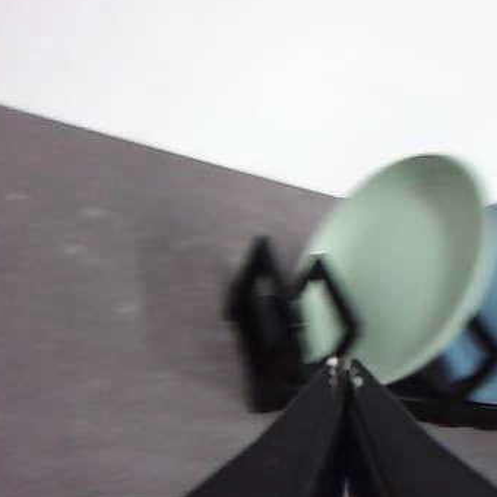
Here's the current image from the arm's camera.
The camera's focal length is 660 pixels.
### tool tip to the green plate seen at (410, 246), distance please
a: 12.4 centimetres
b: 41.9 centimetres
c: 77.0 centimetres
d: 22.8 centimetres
b

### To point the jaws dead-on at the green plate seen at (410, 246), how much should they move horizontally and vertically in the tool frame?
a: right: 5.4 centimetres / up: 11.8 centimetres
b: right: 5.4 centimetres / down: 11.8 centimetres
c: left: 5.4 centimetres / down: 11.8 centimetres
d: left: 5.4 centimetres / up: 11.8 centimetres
b

